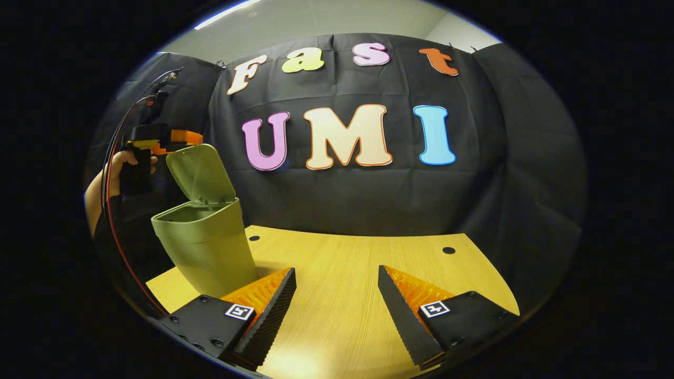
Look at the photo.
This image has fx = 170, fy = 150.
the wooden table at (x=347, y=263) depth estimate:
51.1 cm.
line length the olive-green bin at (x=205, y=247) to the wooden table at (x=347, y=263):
42.6 cm.
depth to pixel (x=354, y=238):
68.0 cm.
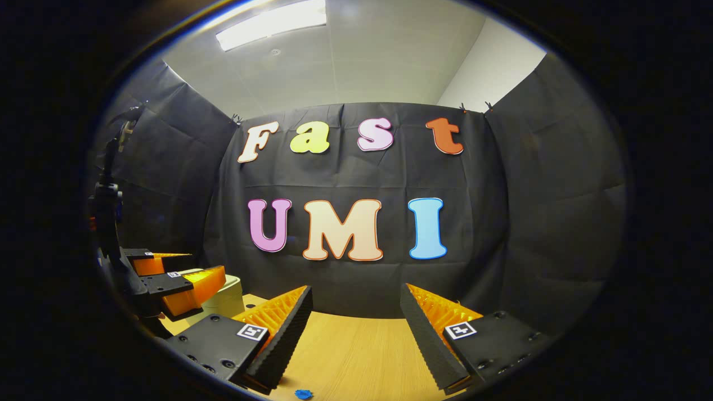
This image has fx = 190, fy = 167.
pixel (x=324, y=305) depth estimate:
20.4 cm.
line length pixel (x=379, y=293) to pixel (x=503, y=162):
26.9 cm.
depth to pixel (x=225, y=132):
27.1 cm.
